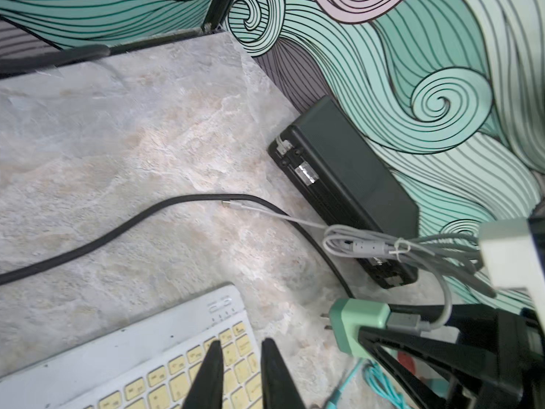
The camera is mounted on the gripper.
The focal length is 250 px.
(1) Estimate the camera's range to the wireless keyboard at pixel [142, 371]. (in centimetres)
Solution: 18 centimetres
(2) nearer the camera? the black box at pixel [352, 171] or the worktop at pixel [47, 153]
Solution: the worktop
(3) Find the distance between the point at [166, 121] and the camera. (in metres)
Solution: 0.30 metres
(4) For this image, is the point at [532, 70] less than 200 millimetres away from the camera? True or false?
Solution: false
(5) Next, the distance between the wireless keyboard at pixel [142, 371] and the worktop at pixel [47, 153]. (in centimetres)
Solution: 20 centimetres
